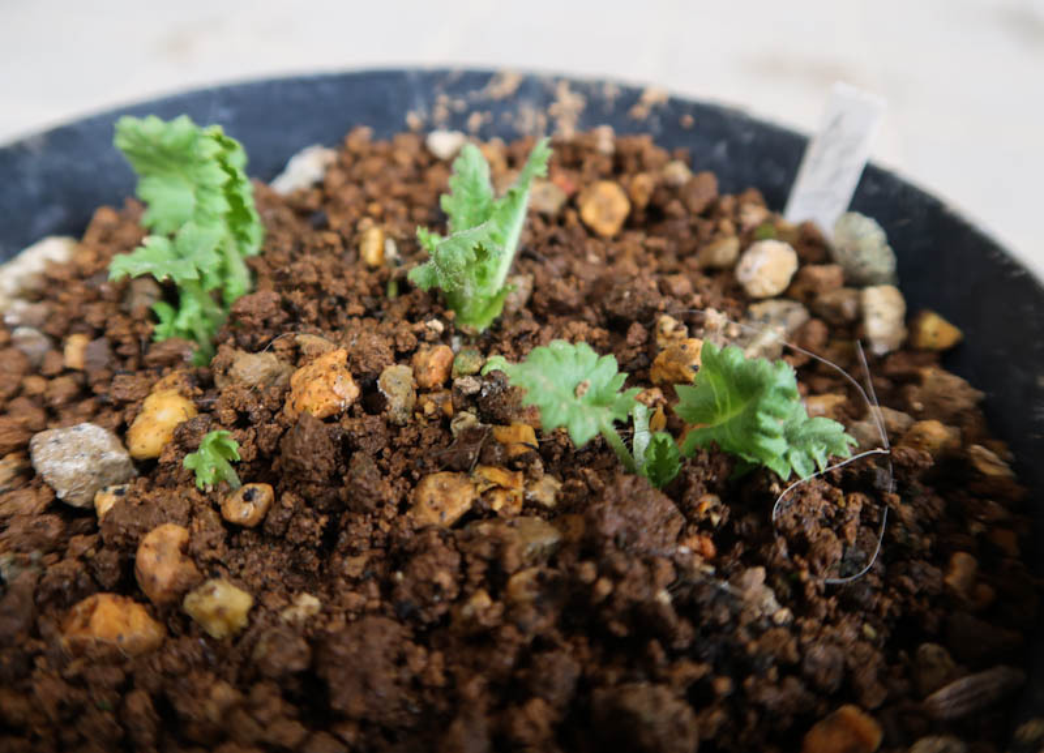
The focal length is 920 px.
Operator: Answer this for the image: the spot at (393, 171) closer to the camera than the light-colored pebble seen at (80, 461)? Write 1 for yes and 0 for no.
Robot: 0
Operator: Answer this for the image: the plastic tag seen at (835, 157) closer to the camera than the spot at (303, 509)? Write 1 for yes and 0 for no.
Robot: 0
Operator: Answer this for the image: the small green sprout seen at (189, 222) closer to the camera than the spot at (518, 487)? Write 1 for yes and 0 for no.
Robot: 0
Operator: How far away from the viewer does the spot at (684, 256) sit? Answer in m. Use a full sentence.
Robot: In this image, the depth of the spot at (684, 256) is roughly 0.159 m.
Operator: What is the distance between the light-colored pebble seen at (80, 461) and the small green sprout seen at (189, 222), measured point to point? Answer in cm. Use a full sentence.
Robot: distance from the light-colored pebble seen at (80, 461) to the small green sprout seen at (189, 222) is roughly 3.9 cm
